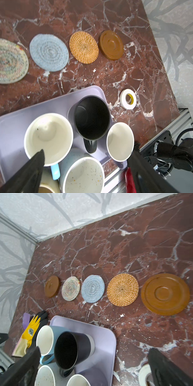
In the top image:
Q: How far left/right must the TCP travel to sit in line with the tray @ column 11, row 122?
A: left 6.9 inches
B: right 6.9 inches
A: A
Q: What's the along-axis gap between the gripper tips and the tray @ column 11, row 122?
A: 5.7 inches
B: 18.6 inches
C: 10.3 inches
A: A
